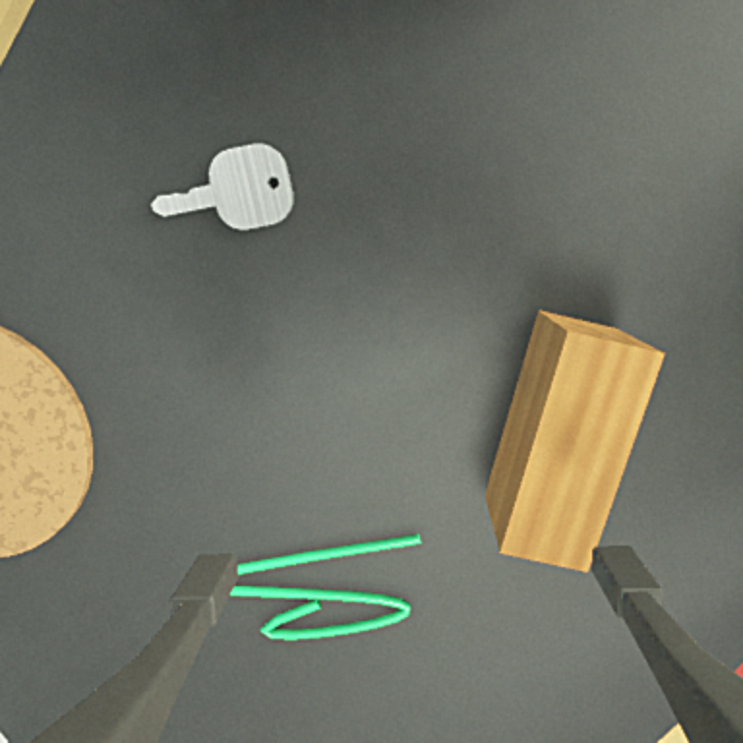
How far do I shift left or right to line up with the block at column 567, row 438?
A: 1.8 inches to the right
B: 1.8 inches to the left
Answer: A
Do you know how far the fingertips are from the key?
A: 5.1 inches
B: 8.2 inches
Answer: A
Along the gripper's pointing direction, how far is the fingertip plane from the block at column 567, row 438?
A: 1.4 inches
B: 3.0 inches
Answer: A
